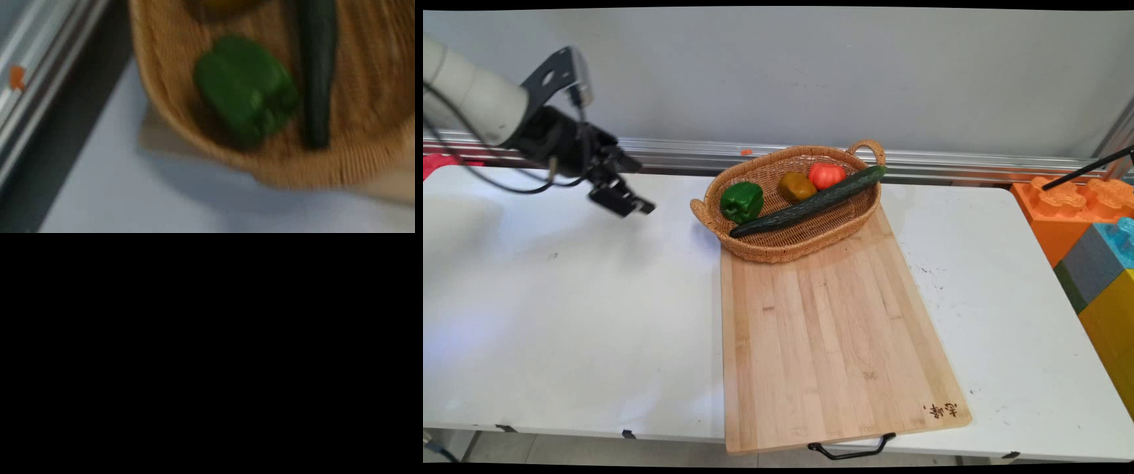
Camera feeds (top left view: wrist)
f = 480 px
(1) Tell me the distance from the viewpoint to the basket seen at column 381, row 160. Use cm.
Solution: 34.6 cm
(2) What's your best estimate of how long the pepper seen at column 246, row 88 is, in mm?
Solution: 90 mm
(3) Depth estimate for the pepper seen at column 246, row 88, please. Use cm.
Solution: 37.2 cm
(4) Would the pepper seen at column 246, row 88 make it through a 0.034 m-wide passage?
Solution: no
